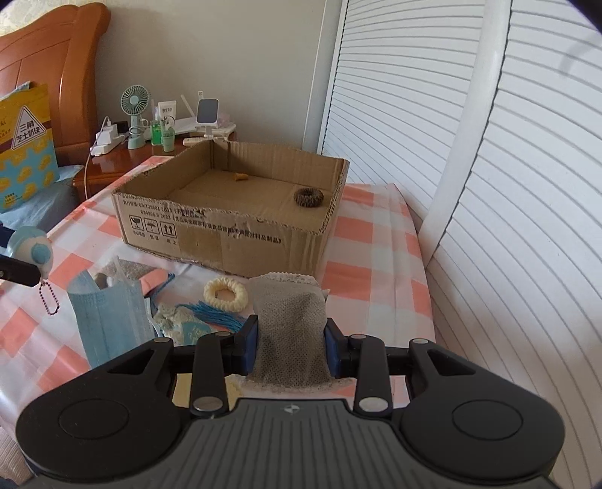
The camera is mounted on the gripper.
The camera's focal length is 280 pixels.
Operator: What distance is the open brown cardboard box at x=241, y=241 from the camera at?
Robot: about 27.0 cm
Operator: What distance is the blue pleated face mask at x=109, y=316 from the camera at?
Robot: about 16.9 cm
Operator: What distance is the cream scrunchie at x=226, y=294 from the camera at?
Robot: about 28.4 cm
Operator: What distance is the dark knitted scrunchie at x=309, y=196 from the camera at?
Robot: about 40.8 cm
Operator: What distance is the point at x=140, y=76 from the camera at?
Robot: about 76.9 cm
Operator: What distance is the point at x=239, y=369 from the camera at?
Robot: about 9.4 cm
